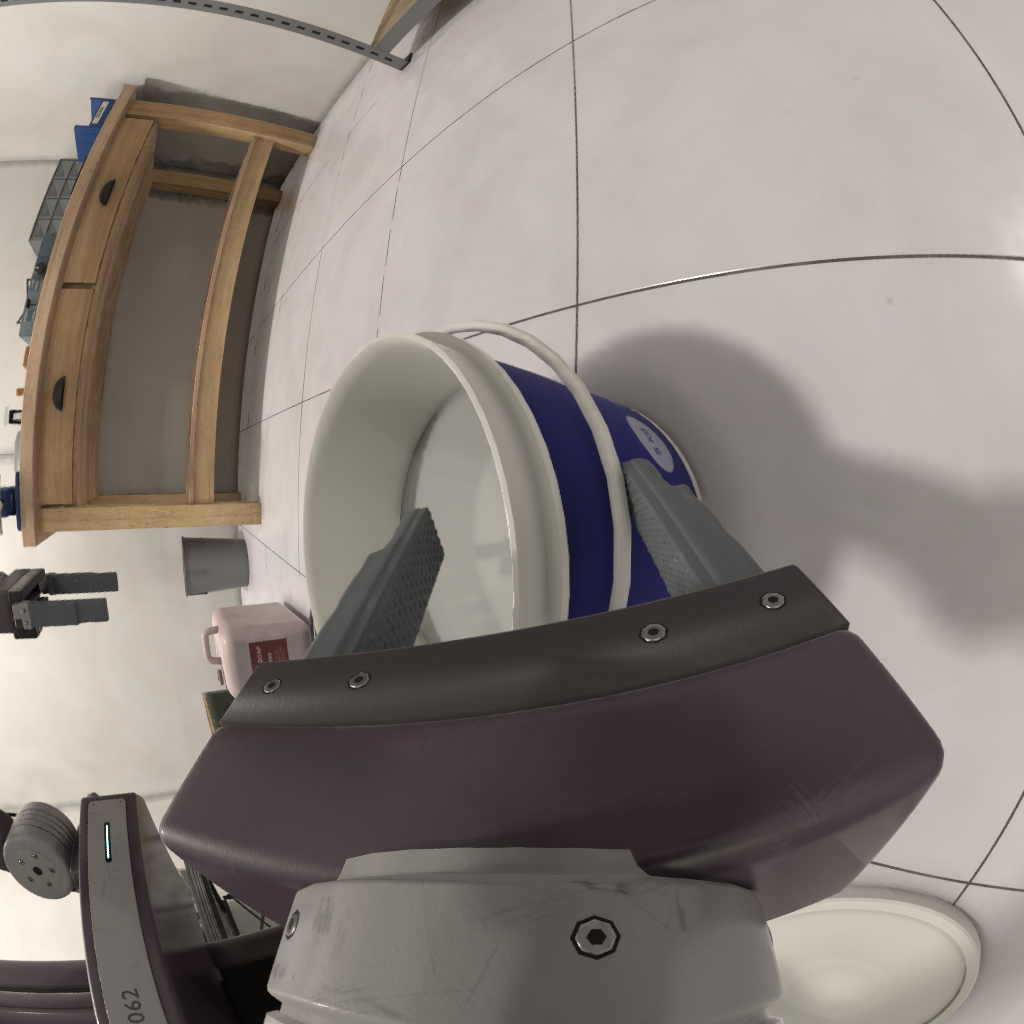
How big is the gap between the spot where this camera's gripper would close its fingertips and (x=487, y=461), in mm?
117

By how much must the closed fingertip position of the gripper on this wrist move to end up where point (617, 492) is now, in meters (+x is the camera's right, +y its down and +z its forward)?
(0.033, -0.007, -0.015)

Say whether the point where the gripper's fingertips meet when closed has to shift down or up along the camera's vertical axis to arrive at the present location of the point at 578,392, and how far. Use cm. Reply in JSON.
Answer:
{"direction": "up", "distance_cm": 5.0}

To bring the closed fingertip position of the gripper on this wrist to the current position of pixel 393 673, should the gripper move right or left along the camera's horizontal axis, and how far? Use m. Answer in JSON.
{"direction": "left", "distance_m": 0.028}

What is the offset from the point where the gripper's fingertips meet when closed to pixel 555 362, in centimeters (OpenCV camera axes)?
(1.2, -6.6, 0.6)

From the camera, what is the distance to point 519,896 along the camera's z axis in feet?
0.09

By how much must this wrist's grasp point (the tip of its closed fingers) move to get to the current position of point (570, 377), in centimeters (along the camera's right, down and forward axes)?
(1.8, -5.7, 0.0)

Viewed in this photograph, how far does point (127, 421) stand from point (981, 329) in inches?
87.07

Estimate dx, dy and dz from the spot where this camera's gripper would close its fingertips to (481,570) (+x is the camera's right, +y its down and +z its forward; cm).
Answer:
(-2.8, 4.0, 11.8)

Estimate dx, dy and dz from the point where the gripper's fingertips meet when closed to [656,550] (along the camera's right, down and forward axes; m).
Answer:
(0.038, 0.013, -0.050)

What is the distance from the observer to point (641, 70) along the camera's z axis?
277mm

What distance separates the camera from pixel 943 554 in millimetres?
170

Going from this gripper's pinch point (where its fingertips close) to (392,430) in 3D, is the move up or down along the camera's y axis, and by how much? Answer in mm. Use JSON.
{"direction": "up", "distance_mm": 63}

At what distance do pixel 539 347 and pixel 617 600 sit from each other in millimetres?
118

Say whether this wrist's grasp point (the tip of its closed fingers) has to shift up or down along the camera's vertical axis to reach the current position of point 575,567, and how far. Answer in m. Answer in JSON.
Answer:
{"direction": "down", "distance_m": 0.023}

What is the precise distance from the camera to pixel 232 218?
107.3 cm

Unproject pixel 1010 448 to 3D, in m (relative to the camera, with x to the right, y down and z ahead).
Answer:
(0.275, -0.035, 0.134)

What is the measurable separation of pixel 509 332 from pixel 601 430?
0.08 m

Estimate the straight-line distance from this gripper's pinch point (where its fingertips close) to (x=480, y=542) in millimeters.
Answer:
123

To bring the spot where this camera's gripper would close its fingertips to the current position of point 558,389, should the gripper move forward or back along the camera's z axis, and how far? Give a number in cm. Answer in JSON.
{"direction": "forward", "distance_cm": 4.8}
